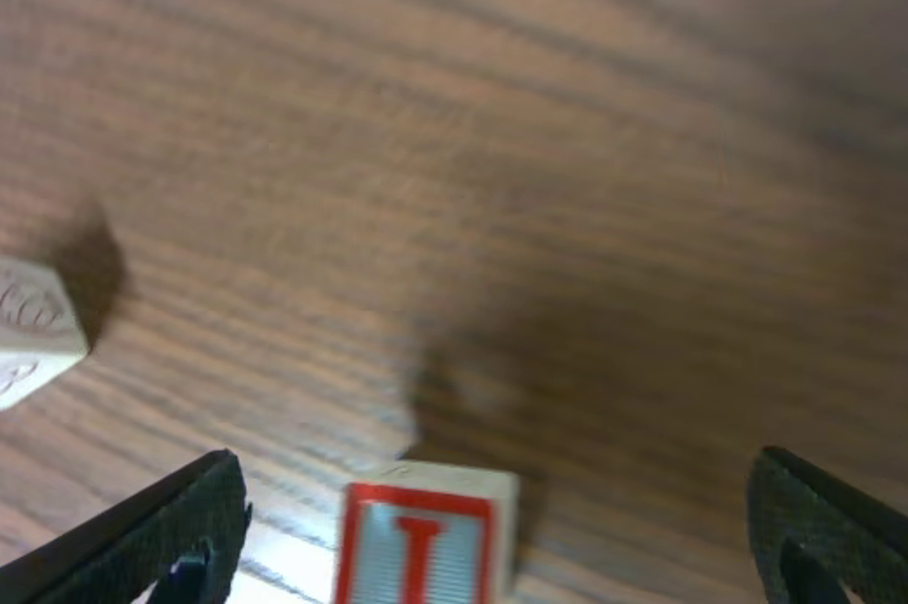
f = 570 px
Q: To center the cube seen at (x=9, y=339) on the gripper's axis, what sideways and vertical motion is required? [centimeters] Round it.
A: Left: 11 centimeters, up: 1 centimeter.
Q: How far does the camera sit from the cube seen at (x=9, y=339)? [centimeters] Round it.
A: ~13 centimeters.
